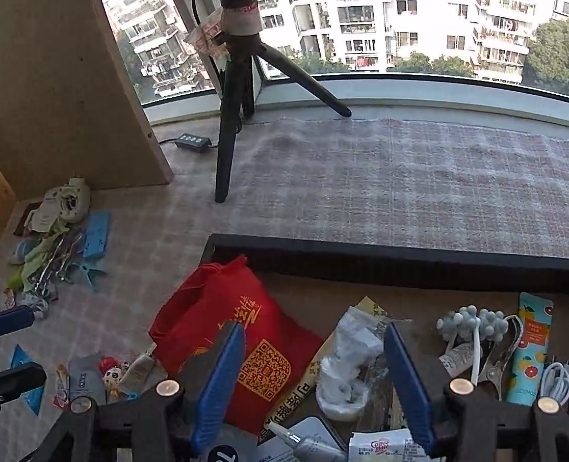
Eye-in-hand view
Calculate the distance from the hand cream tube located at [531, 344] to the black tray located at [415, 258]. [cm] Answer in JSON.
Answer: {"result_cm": 12.7}
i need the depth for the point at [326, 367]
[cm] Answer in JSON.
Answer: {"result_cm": 20.6}
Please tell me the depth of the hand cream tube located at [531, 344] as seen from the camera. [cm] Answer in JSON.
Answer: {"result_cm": 18.2}
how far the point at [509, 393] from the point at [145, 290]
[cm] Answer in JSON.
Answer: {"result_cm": 36.8}
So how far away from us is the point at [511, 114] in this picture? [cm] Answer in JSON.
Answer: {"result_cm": 31.6}
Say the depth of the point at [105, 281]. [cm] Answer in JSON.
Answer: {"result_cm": 35.3}
